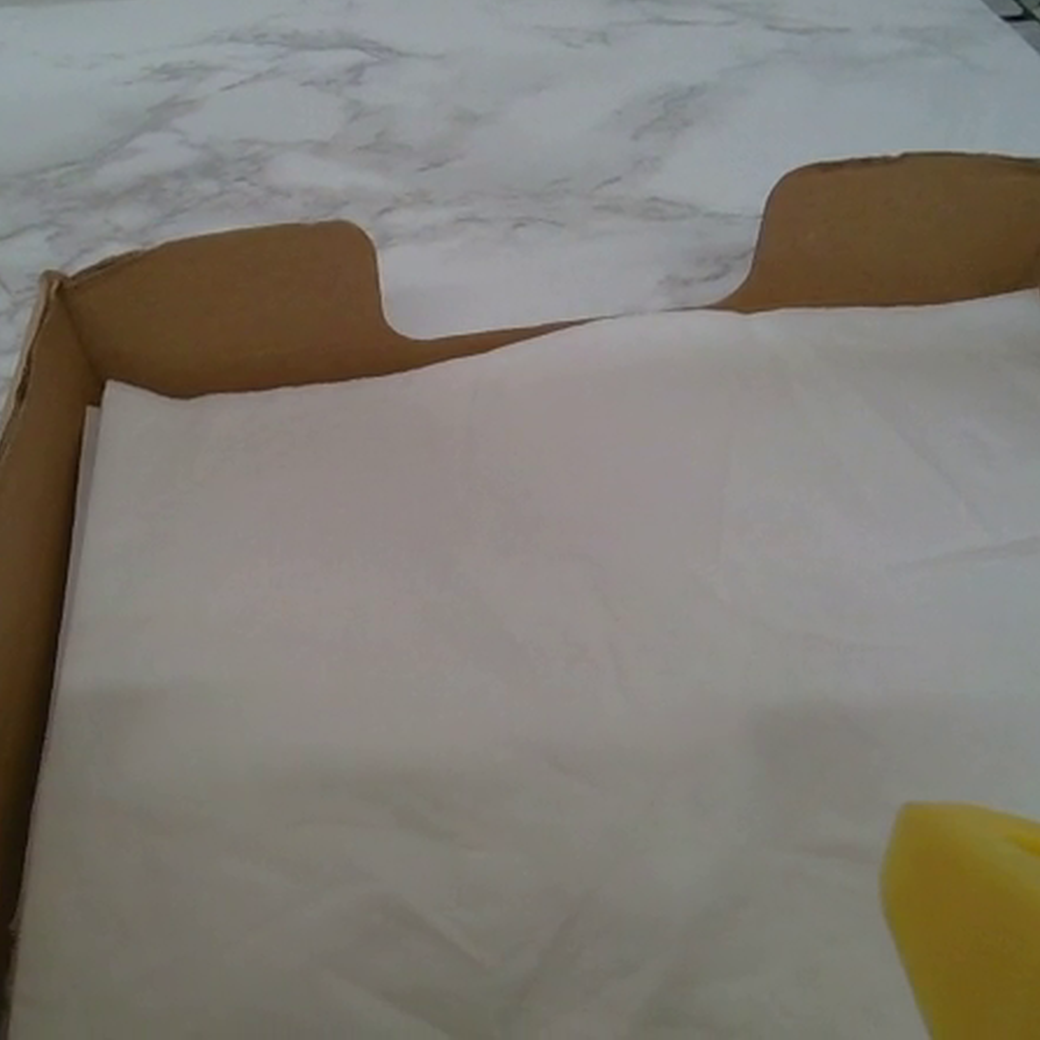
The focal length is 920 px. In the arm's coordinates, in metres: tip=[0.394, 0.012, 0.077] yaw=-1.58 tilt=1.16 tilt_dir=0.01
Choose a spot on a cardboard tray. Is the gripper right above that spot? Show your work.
Cardboard tray: at (222, 310)
Spot straight below the gripper: (446, 948)
Error right in the image ≈ -0.044 m
Error up in the image ≈ 0.112 m
Image right, in the arm's axes = (cos(yaw), sin(yaw)) = (cos(-1.58), sin(-1.58)) = (-0.009, -1.000)
Image up, in the arm's axes = (-sin(yaw), cos(yaw)) = (1.000, -0.009)
Move = error right × image right + error up × image up = -0.044 × (-0.009, -1.000) + 0.112 × (1.000, -0.009) = (0.112, 0.043) m
New position = tip + move = (0.394, 0.012) + (0.112, 0.043) = (0.506, 0.055) m
Distance to move = √(0.112² + 0.043²) = 0.120 m
Lined up (within 0.02 m)? 0.120 ≥ 0.02, so no
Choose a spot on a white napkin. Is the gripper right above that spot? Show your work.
White napkin: at (571, 694)
Spot straight below the gripper: (446, 948)
Error right in the image ≈ 0.020 m
Error up in the image ≈ 0.037 m
Image right, in the arm's axes = (cos(yaw), sin(yaw)) = (cos(-1.58), sin(-1.58)) = (-0.009, -1.000)
Image up, in the arm's axes = (-sin(yaw), cos(yaw)) = (1.000, -0.009)
Move = error right × image right + error up × image up = 0.020 × (-0.009, -1.000) + 0.037 × (1.000, -0.009) = (0.037, -0.020) m
New position = tip + move = (0.394, 0.012) + (0.037, -0.020) = (0.431, -0.008) m
Distance to move = √(0.037² + (-0.020)²) = 0.042 m
Lined up (within 0.02 m)? 0.042 ≥ 0.02, so no
